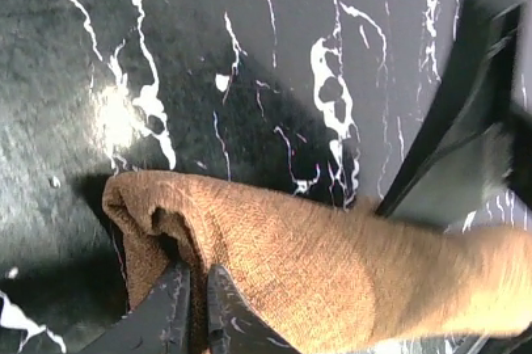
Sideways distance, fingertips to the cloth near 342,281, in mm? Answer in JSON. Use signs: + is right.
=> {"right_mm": 47}
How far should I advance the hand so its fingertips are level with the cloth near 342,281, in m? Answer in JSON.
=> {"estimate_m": 0.01}
